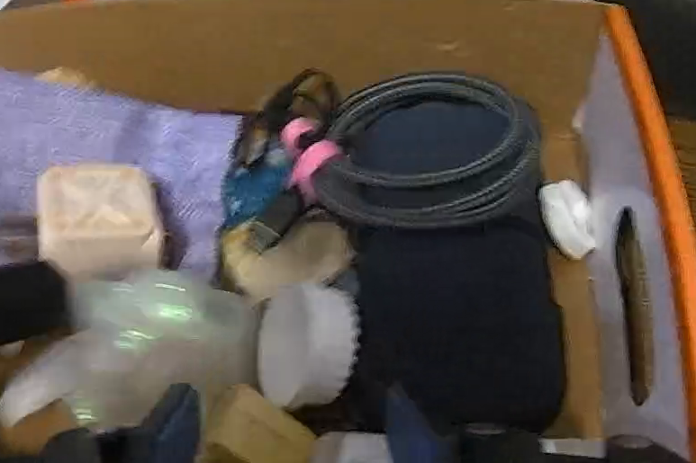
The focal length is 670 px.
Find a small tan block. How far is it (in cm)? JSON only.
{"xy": [256, 439], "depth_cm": 18.3}
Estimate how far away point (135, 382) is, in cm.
17.8
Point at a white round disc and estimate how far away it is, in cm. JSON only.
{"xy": [307, 343], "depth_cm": 19.4}
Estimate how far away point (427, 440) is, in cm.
9.6
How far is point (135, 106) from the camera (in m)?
0.265
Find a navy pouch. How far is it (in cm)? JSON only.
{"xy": [456, 322], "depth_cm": 19.7}
